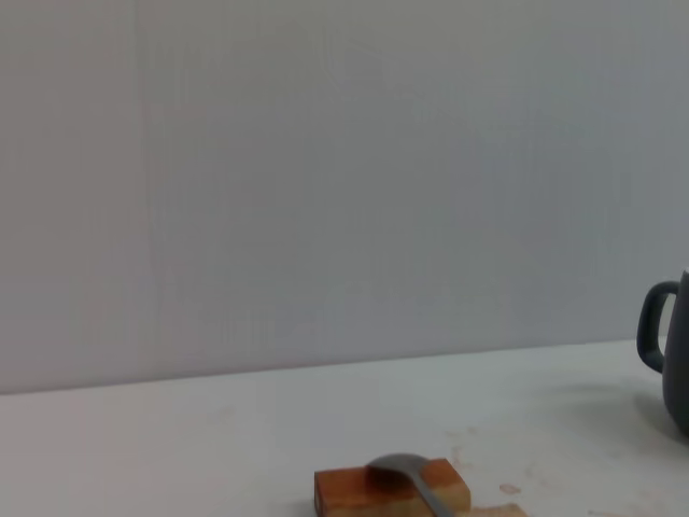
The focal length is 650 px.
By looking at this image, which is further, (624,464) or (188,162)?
(188,162)

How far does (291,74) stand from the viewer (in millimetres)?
442

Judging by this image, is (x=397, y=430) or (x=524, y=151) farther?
(x=524, y=151)

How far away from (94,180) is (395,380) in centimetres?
24.2

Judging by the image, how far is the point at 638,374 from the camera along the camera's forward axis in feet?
1.522

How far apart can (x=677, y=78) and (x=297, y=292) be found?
13.23 inches

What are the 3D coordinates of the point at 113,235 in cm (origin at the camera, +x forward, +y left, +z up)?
(43.7, 14.8, 1.7)

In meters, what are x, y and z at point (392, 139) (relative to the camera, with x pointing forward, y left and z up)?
(0.467, -0.039, 0.087)

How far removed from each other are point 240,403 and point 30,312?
151 mm

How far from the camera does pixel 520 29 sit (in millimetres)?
472

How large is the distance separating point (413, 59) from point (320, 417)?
25.1 centimetres

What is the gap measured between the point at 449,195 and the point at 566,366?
0.496ft

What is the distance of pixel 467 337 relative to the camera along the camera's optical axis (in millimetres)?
511

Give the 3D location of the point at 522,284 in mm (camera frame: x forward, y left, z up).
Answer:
(514, -145, -18)

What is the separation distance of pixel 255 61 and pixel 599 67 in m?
0.255

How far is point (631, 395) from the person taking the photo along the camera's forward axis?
0.426m

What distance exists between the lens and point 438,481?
290 mm

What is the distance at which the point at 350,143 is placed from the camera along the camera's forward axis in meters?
0.461

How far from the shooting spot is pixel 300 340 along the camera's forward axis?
1.578ft

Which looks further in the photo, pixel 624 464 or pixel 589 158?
pixel 589 158

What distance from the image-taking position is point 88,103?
419 mm
